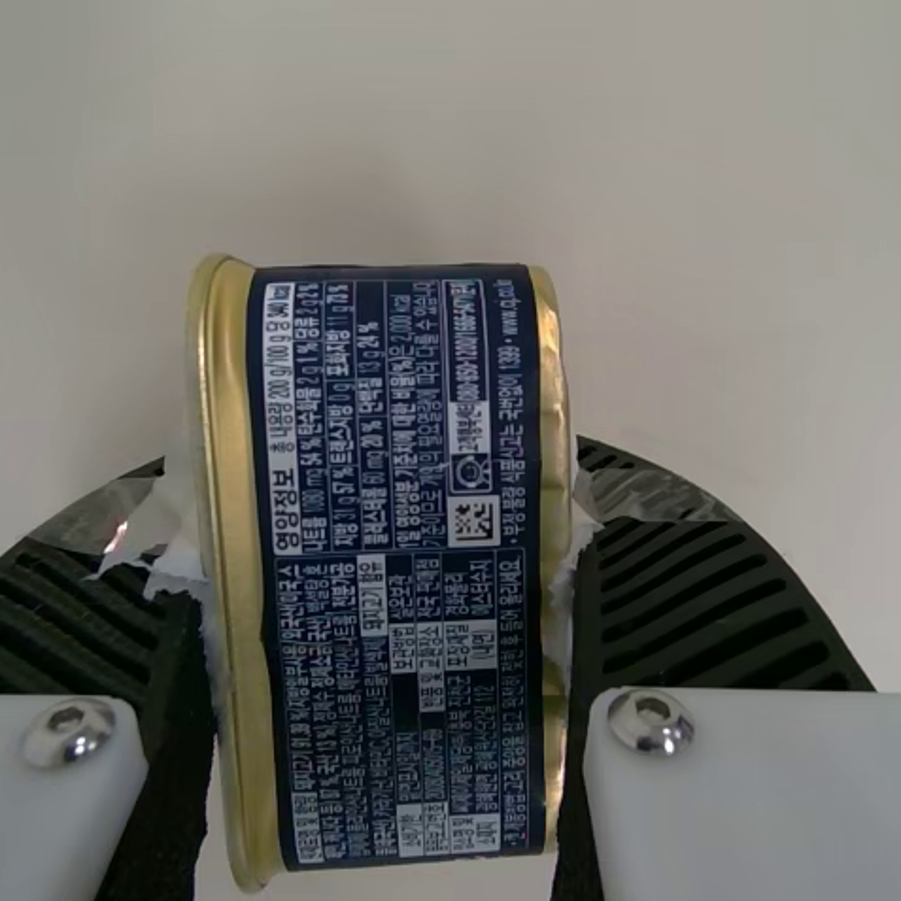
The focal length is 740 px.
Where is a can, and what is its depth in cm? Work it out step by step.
Position in the image: (395, 567)
Endpoints: (371, 864), (382, 267)
Span in the image = √((382 − 371)² + (864 − 267)²) = 597 px
Actual span ≈ 8.3 cm
Depth = focal length × actual span / span in the image = 740 × 8.3 / 597 = 10.3 cm
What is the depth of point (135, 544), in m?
0.099
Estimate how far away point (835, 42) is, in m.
0.187
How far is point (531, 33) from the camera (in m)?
0.187
